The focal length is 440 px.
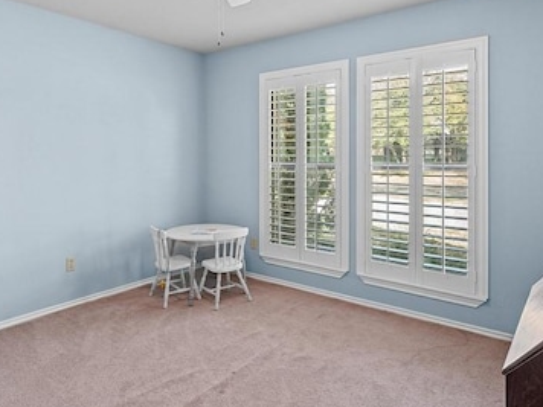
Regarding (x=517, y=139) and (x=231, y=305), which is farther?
(x=231, y=305)

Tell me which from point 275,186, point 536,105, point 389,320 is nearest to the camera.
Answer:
point 536,105

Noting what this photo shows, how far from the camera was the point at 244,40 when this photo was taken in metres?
4.33

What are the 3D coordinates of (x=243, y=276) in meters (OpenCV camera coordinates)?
(-0.29, 0.70, 4.39)

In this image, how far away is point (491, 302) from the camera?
10.8ft

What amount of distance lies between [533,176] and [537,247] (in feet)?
1.58

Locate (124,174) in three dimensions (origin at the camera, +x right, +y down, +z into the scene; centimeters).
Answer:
(-142, -29, 411)

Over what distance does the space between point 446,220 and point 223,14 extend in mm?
2403

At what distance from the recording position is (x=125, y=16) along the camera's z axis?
3.51 meters

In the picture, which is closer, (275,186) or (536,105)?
(536,105)

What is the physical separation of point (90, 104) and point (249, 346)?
8.02 feet

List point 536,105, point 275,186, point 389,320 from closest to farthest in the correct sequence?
1. point 536,105
2. point 389,320
3. point 275,186

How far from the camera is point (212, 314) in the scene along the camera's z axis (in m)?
3.64

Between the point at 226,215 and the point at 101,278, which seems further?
the point at 226,215

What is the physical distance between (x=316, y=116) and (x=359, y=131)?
1.55 ft

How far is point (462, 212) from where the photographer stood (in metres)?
3.32

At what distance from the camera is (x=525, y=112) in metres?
3.04

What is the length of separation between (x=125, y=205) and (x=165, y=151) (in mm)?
723

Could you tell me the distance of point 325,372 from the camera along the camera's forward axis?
276 centimetres

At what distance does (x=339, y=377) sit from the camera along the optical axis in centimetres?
271

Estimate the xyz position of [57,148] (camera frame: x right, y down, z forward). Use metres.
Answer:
(-1.80, -0.47, 3.55)

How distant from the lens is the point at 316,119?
404 centimetres

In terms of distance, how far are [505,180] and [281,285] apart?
2.21 metres
